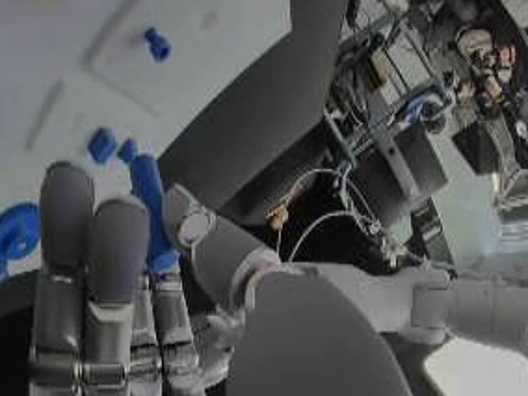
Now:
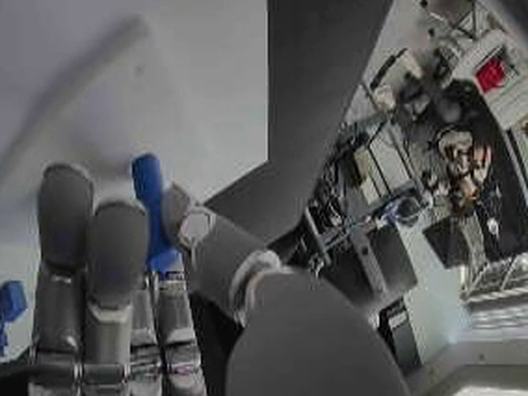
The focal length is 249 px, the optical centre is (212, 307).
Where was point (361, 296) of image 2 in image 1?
[391, 200]
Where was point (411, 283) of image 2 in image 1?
[442, 182]
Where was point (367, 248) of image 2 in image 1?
[393, 147]
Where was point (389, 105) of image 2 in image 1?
[403, 7]
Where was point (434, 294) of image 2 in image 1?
[466, 204]
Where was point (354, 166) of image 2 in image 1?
[372, 69]
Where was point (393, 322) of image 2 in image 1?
[426, 235]
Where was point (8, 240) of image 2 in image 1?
[107, 83]
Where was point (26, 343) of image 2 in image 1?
hidden
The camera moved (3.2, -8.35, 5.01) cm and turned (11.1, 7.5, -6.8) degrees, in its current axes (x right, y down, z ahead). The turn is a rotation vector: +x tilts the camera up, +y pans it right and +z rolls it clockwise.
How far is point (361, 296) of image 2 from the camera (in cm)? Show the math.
Match in image 1: (391, 200)
Lens distortion: too large to triangulate
Depth ≈ 115.5 cm
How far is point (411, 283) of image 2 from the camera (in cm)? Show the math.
Match in image 1: (442, 182)
Lens distortion: too large to triangulate
Depth ≈ 105.8 cm
